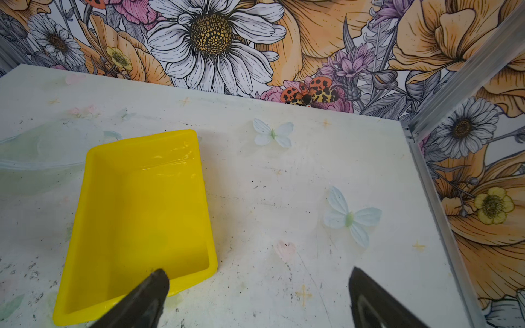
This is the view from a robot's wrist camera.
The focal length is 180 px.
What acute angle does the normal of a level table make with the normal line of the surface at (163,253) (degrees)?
1
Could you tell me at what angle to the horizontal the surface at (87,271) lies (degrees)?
89
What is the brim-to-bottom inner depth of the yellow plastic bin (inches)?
2.8
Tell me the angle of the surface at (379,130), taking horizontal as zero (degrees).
0
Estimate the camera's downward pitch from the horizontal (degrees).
55
